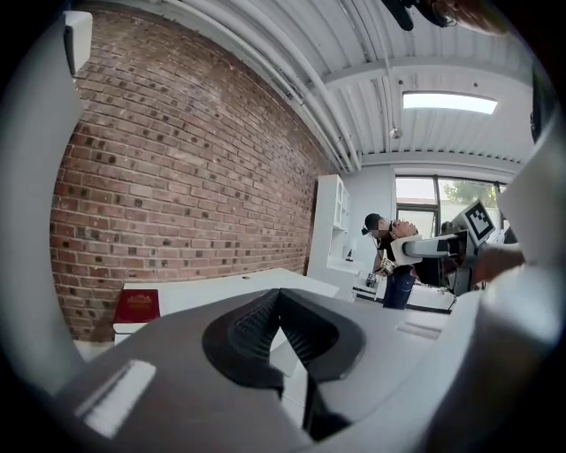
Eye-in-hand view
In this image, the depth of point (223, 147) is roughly 769 millimeters.
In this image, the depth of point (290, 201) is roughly 1386 millimeters.
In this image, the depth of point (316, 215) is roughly 1706 millimeters.
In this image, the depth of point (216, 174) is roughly 761 millimeters.
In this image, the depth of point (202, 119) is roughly 628 millimeters.
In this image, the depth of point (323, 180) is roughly 1709 millimeters.
